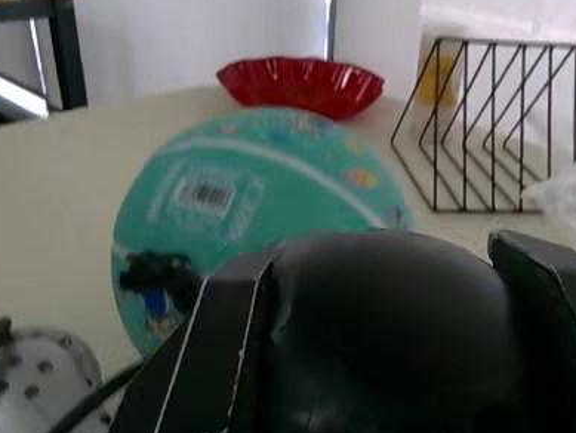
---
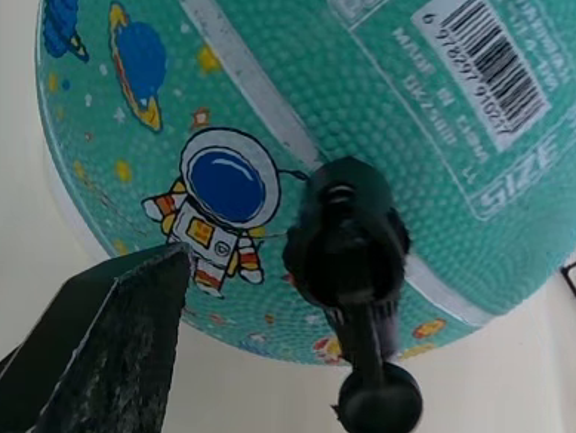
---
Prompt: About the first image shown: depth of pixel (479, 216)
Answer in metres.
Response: 0.569 m

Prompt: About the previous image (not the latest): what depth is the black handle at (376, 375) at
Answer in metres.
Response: 0.062 m

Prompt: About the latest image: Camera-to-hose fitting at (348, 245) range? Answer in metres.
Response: 0.080 m

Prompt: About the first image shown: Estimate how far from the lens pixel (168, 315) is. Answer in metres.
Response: 0.271 m

